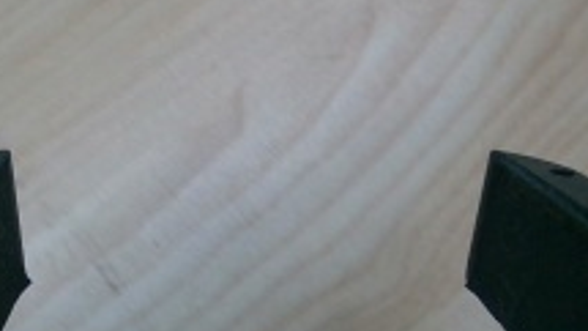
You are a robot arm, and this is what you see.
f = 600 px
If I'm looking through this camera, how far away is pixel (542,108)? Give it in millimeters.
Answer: 176 mm.
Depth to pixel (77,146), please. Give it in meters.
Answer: 0.176 m.
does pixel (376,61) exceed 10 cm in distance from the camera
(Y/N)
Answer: Y.
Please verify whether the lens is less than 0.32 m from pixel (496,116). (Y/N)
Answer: Y.
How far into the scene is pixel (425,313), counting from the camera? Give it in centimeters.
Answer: 15.1 cm.
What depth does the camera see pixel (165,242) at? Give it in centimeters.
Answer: 16.1 cm.
